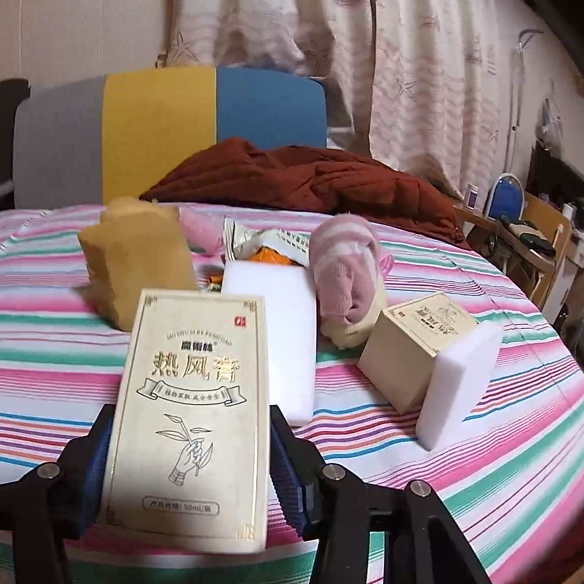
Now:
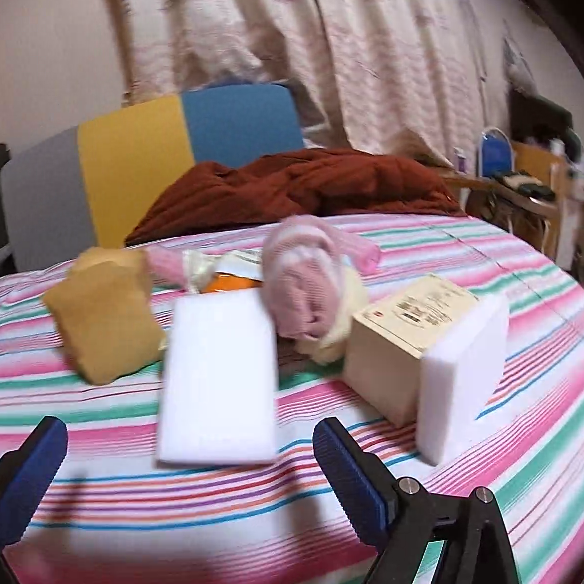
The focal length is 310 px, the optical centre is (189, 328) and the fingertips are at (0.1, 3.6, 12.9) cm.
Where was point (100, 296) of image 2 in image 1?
[148, 244]
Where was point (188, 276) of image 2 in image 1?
[229, 243]
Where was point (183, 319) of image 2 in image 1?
[233, 283]
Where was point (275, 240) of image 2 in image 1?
[331, 230]
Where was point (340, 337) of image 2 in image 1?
[365, 327]
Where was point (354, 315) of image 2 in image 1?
[383, 311]
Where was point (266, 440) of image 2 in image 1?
[305, 403]
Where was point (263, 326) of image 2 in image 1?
[308, 303]
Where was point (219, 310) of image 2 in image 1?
[271, 280]
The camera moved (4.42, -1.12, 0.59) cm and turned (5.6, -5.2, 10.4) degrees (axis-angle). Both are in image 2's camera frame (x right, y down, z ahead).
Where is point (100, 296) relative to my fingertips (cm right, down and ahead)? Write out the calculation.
Same point in image 1: (148, 244)
Lens distortion: small
With the camera's turn undone = (148, 244) rotated by (-5.6, 5.2, -10.4) degrees = (165, 282)
Parallax in x = 165 − 100 = 65 px
Pixels from centre = 165 − 189 = -24 px
Depth = (focal length × move right − pixels from centre × move ahead) ÷ parallax = (310 × 4.42 − (-24) × 0.59) ÷ 65 = (1370.2 − (-14.16)) ÷ 65 = 1384.36 ÷ 65 = 21.3 cm
Right of the camera ≈ -6.2 cm
Down from the camera ≈ -2.3 cm
From the fingertips = (right, down, depth) − fingertips = (-6.2, -2.3, 21.3) − (0.1, 3.6, 12.9) = (-6.3, -5.9, 8.4) cm
Between the fingers? no
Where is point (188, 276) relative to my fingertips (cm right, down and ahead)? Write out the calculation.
Same point in image 1: (229, 243)
Lens distortion: small
With the camera's turn undone = (229, 243) rotated by (-5.6, 5.2, -10.4) degrees = (243, 266)
Parallax in x = 243 − 188 = 55 px
Pixels from centre = 243 − 189 = 54 px
Depth = (focal length × move right − pixels from centre × move ahead) ÷ parallax = (310 × 4.42 − 54 × 0.59) ÷ 55 = (1370.2 − 31.86) ÷ 55 = 1338.34 ÷ 55 = 24.3 cm
Right of the camera = (x − centre x) × depth ÷ focal length = (188 − 189) × 24.3 ÷ 310 = -0.1 cm
Down from the camera = (y − centre y) × depth ÷ focal length = (276 − 328) × 24.3 ÷ 310 = -4.1 cm
From the fingertips = (right, down, depth) − fingertips = (-0.1, -4.1, 24.3) − (0.1, 3.6, 12.9) = (-0.2, -7.7, 11.4) cm
Between the fingers? no
